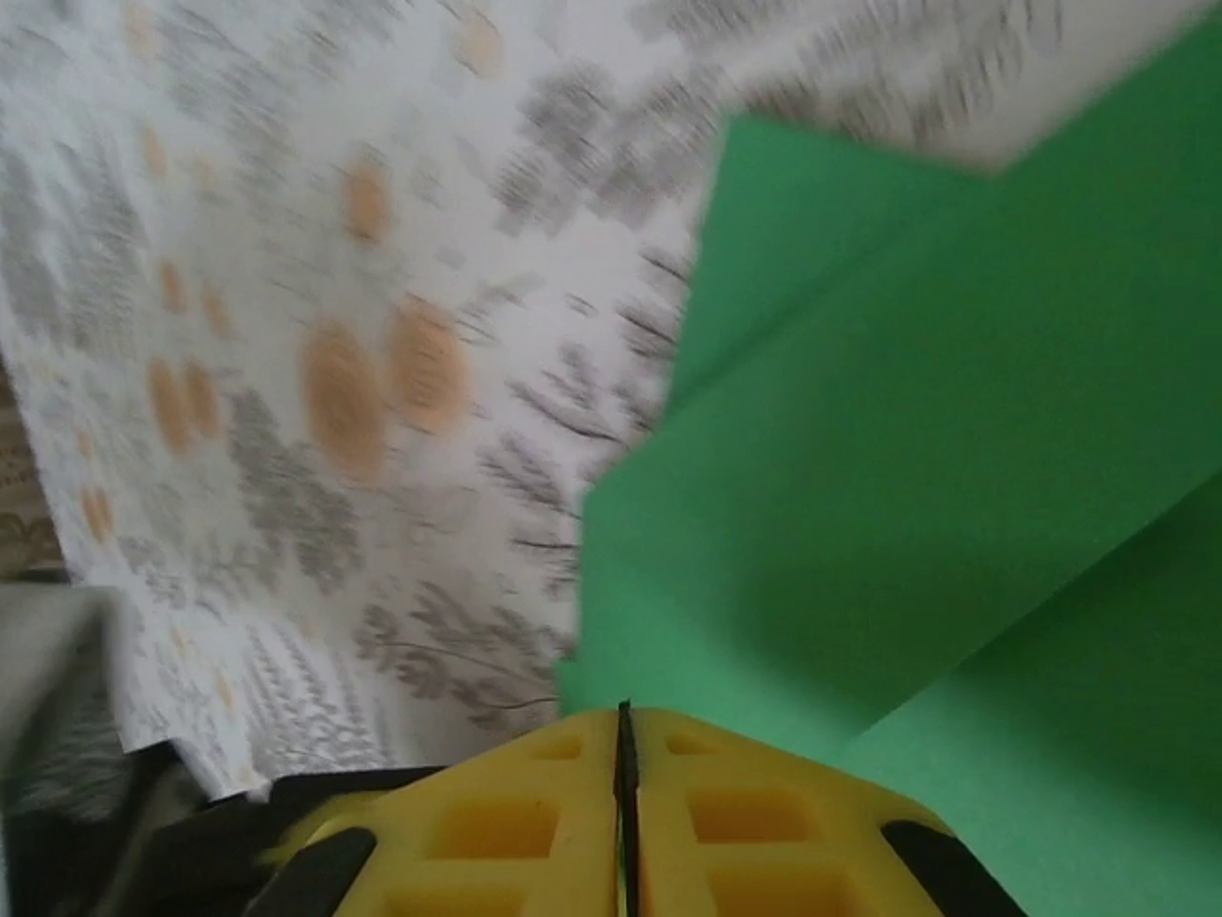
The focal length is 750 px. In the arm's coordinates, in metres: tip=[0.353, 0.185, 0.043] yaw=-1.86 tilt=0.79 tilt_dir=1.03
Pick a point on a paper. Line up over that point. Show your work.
Paper: at (917, 497)
Going straight down, the gripper lands at: (739, 666)
Error right in the picture ≈ 0.025 m
Error up in the picture ≈ 0.032 m
Picture right, in the arm's axes = (cos(yaw), sin(yaw)) = (cos(-1.86), sin(-1.86)) = (-0.285, -0.958)
Picture up, in the arm's axes = (-sin(yaw), cos(yaw)) = (0.958, -0.285)
Move = error right × picture right + error up × picture up = 0.025 × (-0.285, -0.958) + 0.032 × (0.958, -0.285) = (0.024, -0.033) m
Target = tip + move = (0.353, 0.185) + (0.024, -0.033) = (0.377, 0.152) m
Length of the move = √(0.024² + (-0.033)²) = 0.041 m
Lined up already (within 0.02 m)? 0.041 ≥ 0.02, so no
